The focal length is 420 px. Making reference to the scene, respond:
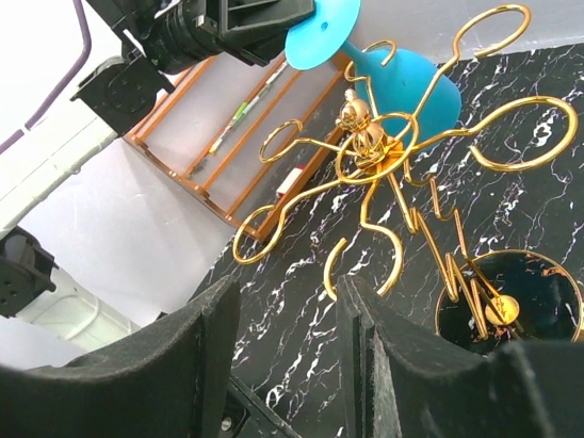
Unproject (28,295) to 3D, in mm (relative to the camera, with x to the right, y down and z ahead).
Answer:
(-291, 85, 470)

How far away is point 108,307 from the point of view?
0.571 metres

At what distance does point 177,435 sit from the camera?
0.271 ft

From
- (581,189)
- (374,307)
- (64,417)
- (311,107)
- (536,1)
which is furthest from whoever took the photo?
(311,107)

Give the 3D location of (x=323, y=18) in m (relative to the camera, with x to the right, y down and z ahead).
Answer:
(0.024, -0.153, 0.324)

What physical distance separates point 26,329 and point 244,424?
1.610ft

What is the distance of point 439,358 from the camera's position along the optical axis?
0.232ft

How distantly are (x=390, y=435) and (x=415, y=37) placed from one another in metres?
0.891

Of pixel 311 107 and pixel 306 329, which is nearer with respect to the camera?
pixel 306 329

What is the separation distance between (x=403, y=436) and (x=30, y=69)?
870mm

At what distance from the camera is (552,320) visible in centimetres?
40.8

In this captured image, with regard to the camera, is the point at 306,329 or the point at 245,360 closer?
the point at 306,329

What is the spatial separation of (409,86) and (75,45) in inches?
26.25

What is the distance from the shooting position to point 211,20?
1.192 ft

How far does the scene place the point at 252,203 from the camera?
97.6 centimetres

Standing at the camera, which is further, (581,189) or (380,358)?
(581,189)

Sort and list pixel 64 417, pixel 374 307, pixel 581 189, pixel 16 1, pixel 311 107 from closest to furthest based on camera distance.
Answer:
pixel 64 417 → pixel 374 307 → pixel 581 189 → pixel 16 1 → pixel 311 107

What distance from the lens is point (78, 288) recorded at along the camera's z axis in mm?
534

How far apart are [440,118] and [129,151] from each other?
0.656 m

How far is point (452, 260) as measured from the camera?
34.4cm

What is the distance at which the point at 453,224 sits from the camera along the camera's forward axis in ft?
1.900

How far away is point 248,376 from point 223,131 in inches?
19.89

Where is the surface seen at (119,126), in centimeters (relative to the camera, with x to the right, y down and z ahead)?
(-17.7, -9.5, 44.2)
